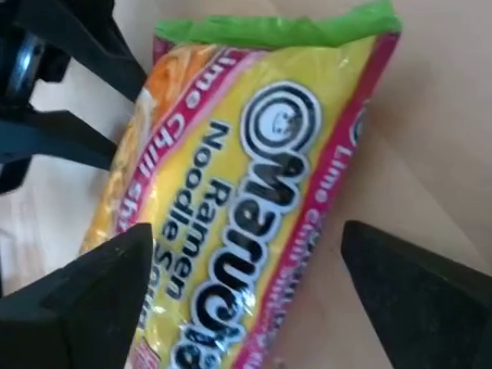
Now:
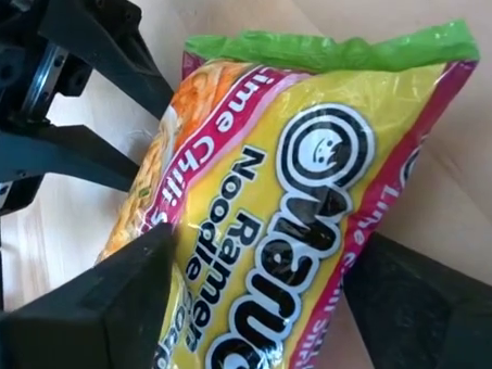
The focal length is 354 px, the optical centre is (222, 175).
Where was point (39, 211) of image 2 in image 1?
[32, 197]
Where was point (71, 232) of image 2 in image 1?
[61, 214]
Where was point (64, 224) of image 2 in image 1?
[55, 206]
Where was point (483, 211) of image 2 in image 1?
[418, 171]
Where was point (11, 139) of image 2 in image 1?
out of view
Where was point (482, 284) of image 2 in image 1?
on the gripper
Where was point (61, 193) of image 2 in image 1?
[50, 177]
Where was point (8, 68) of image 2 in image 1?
out of view
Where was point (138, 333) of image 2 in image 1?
on the gripper
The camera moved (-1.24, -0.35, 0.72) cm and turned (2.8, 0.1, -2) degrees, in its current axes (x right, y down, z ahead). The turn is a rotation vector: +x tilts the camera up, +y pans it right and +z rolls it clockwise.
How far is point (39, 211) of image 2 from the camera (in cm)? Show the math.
Same point in image 1: (32, 197)
Lens distortion: small
Corrected for the turn = (32, 197) rotated by (-2.8, -0.1, 2) degrees = (30, 208)
Shift in x = 30 − 39 = -9 px, too small to triangulate
Depth by eye ≈ 28.7 cm
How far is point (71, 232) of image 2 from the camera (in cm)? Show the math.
Same point in image 1: (61, 214)
Lens distortion: small
Corrected for the turn = (61, 214) rotated by (-2.8, -0.1, 2) degrees = (58, 226)
Shift in x = 58 − 71 = -13 px
Pixels from centre = 58 − 222 = -164 px
Depth = (focal length × move right − pixels from centre × move ahead) ÷ shift = (354 × (-1.24) − (-164) × 0.72) ÷ (-13) = (-438.96 − (-118.08)) ÷ (-13) = -320.88 ÷ (-13) = 24.7 cm
